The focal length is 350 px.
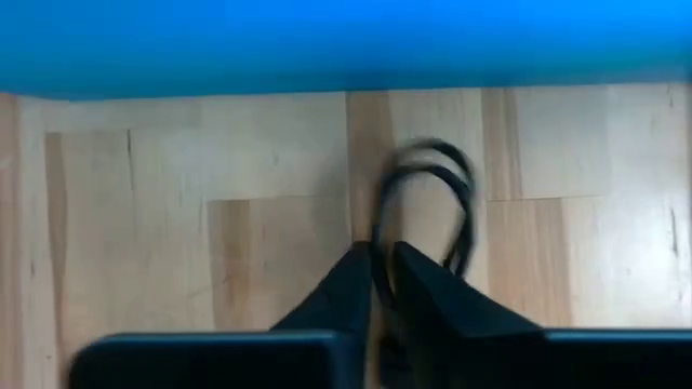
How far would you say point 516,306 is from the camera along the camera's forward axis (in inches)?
4.31

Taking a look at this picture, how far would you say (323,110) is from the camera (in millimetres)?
102

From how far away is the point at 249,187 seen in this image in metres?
0.10

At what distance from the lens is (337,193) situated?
10.3cm

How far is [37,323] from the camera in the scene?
96 mm

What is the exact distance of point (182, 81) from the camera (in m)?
0.09

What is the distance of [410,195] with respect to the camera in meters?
0.10

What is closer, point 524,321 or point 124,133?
point 524,321

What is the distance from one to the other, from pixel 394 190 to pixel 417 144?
16 millimetres

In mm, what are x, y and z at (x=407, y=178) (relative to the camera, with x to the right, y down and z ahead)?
(16, -5, 105)

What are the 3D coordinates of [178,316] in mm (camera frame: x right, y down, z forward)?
(-50, 35, 100)

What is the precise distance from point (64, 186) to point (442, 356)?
0.11 meters

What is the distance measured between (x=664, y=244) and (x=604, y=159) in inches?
1.38

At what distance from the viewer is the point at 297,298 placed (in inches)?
4.06

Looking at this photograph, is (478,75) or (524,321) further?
(478,75)

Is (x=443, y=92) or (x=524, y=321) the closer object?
(x=524, y=321)

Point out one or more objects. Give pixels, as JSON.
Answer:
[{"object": "thin black cable", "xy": [467, 205]}]
